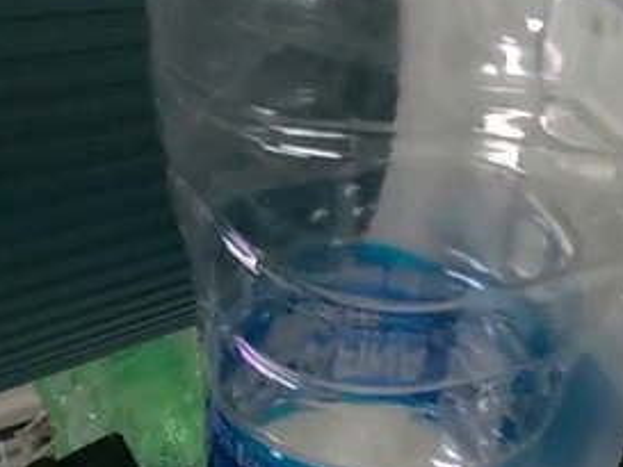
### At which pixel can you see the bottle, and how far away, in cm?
(370, 449), 12.2 centimetres

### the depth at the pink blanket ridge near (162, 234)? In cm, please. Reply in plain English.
I don't see any pink blanket ridge in this image.

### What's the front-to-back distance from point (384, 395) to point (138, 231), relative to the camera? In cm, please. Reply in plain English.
The depth of point (138, 231) minus the depth of point (384, 395) comes out to 5.5 centimetres.

